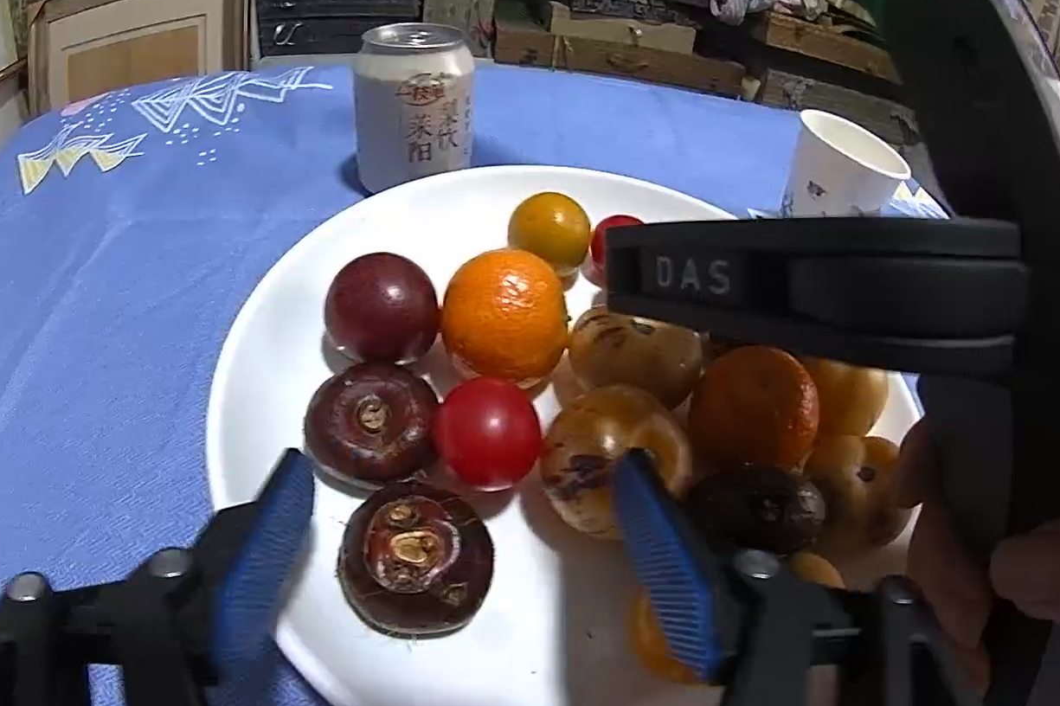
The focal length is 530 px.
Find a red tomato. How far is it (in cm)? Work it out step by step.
Pixel: (487, 432)
Endpoints: (463, 383), (513, 483)
Size in pixels = sqrt((513 - 463)^2 + (483 - 383)^2) = 112 px
Physical size ≈ 3.0 cm
Depth = focal length * physical size / size in pixels = 530 * 3.0 / 112 = 14.2 cm
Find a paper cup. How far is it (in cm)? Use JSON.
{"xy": [843, 170], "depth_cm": 21.1}
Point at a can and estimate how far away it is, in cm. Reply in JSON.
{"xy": [415, 72], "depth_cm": 23.5}
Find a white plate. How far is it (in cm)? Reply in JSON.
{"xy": [536, 705], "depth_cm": 11.0}
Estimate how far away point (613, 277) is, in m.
0.110
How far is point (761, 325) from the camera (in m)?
0.073
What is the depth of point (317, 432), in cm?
14.8
